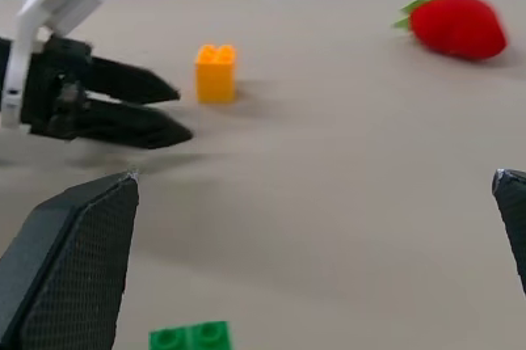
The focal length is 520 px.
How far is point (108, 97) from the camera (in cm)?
40.7
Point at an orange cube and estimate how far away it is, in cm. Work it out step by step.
Position in the image: (217, 60)
Edges: (215, 46), (215, 102)
Size in the image = 102 - 46 = 56 px
Actual size ≈ 4.6 cm
Depth = focal length * actual size / size in the image = 520 * 4.6 / 56 = 42.7 cm
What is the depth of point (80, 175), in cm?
34.3
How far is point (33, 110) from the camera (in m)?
0.31
